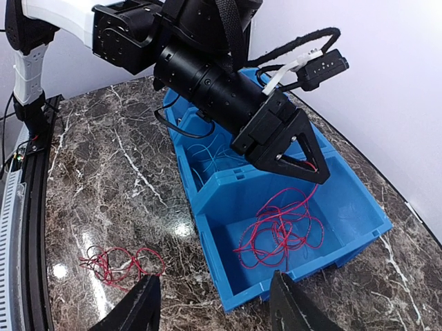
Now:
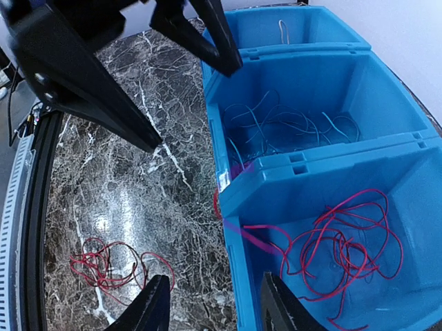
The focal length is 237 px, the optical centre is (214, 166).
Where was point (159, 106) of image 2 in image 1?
[134, 149]
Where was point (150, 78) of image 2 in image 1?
[123, 126]
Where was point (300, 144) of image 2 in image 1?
hidden
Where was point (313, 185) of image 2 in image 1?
[250, 187]
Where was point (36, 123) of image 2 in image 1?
[22, 160]
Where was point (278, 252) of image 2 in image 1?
[235, 242]
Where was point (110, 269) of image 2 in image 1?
[110, 269]
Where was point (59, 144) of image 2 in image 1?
[49, 178]
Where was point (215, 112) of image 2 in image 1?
[181, 150]
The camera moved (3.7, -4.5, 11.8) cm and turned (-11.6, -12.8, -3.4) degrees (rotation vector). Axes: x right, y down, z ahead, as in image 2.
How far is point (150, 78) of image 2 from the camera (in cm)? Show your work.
Match in image 1: (123, 126)
Lens distortion: too large to triangulate
Depth by eye ≈ 44.3 cm
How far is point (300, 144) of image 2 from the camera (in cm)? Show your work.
Match in image 1: hidden, so can't triangulate
Depth by eye ≈ 31.1 cm
